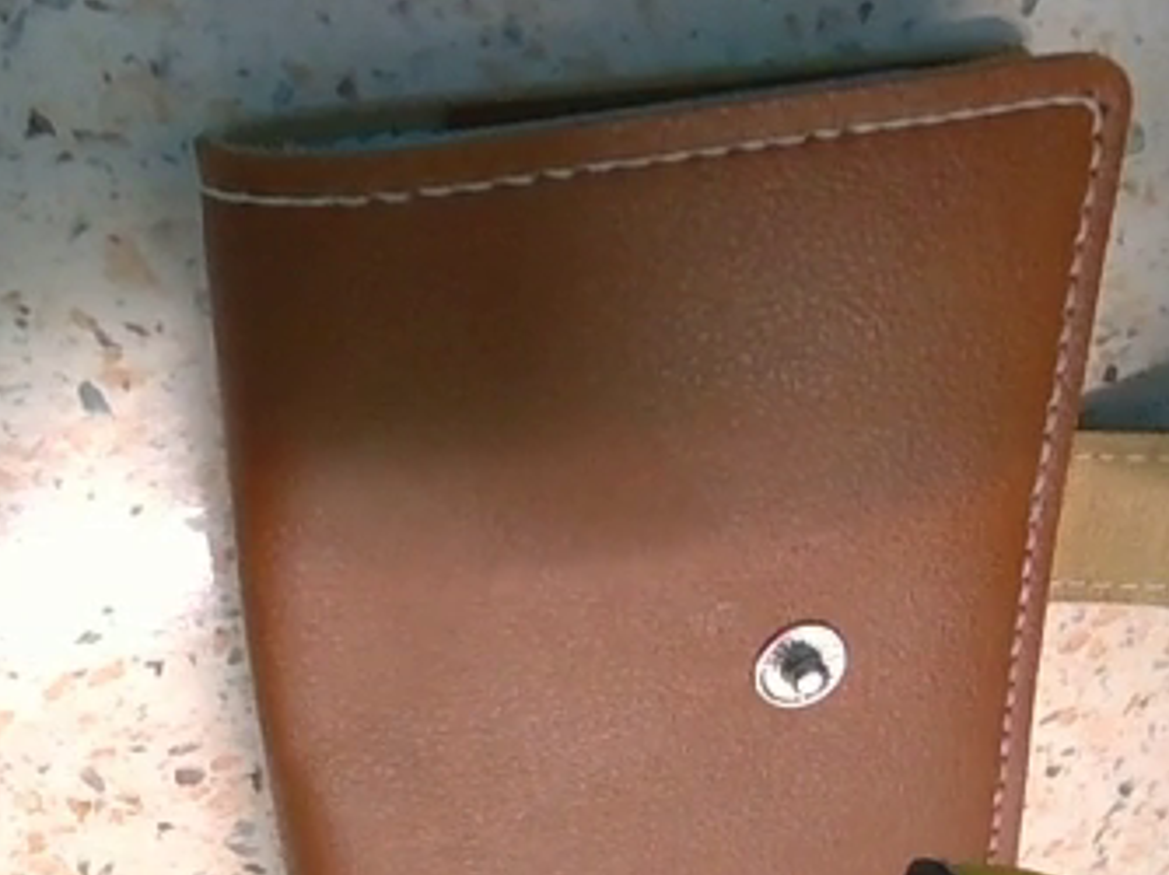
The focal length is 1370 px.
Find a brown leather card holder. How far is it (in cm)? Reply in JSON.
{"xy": [610, 397], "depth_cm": 10.7}
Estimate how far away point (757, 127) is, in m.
0.100
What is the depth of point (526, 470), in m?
0.108
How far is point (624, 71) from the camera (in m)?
0.116
